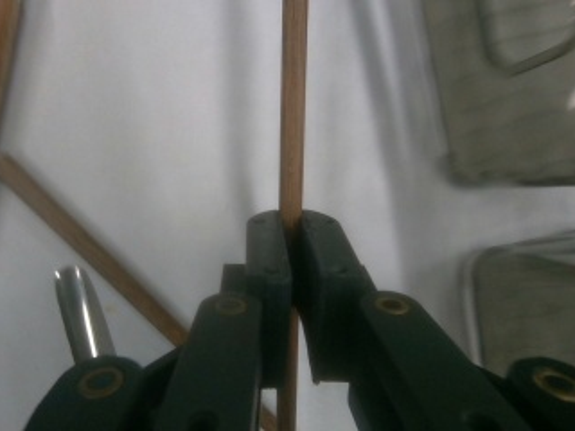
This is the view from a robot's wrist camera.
Quick one: depth of the surface at (196,85)? Answer in a sentence.
That's 13.0 cm.
The surface at (275,85) is how far from the camera? Tell me briefly.
Depth: 13.5 cm.
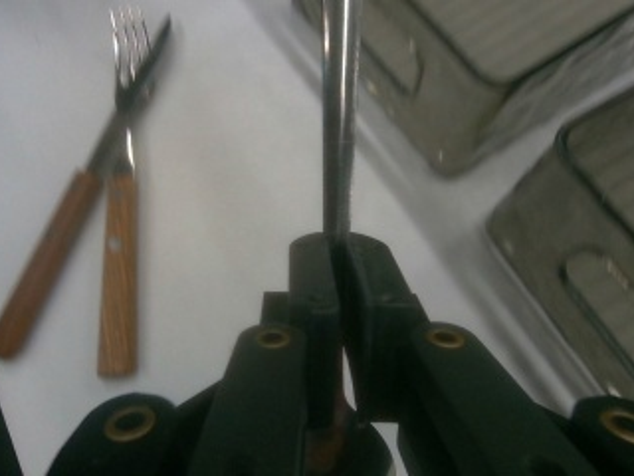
Quick one: depth of the surface at (32,280)? Answer in a sentence.
That's 19.9 cm.
The surface at (389,385) is how far from the camera? Tell me briefly.
Depth: 7.6 cm.
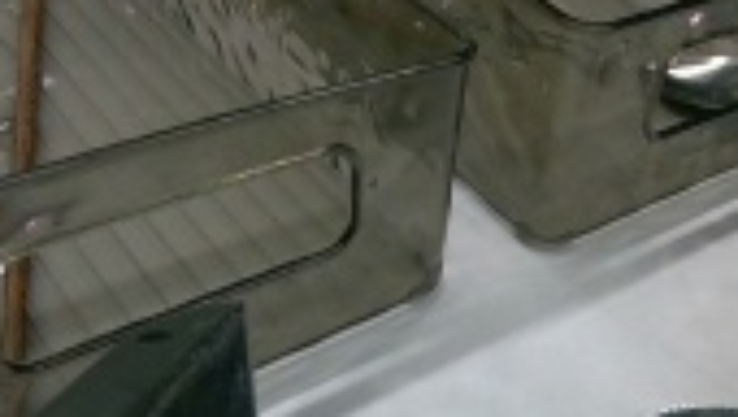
Quick one: depth of the surface at (705,319)? Answer in a sentence.
That's 26.3 cm.
The surface at (149,97) is how far from the camera? Tell me briefly.
Depth: 33.7 cm.
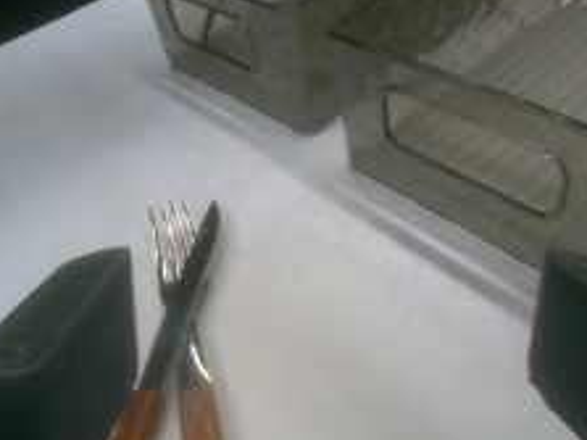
Quick one: depth of the surface at (240,296)? Answer in a sentence.
That's 25.3 cm.
The surface at (364,401) is how far from the camera? Tell me briefly.
Depth: 20.9 cm.
